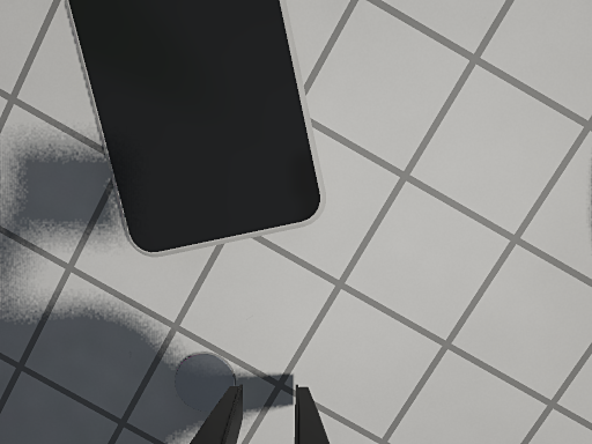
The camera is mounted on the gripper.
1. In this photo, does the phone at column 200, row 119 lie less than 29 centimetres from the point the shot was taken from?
Yes.
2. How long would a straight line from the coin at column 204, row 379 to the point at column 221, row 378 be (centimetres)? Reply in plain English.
Straight line: 0.6 centimetres.
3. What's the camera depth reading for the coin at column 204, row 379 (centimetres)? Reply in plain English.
About 14.5 centimetres from the camera.
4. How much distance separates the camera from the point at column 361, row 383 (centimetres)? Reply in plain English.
I'd say 14.5 centimetres.
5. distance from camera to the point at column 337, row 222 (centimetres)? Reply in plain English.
Its depth is about 13.9 centimetres.
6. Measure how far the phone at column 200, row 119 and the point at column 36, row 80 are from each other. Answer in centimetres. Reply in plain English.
~6.2 centimetres
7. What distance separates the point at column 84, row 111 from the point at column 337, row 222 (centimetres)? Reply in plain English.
Around 9.6 centimetres, point to point.
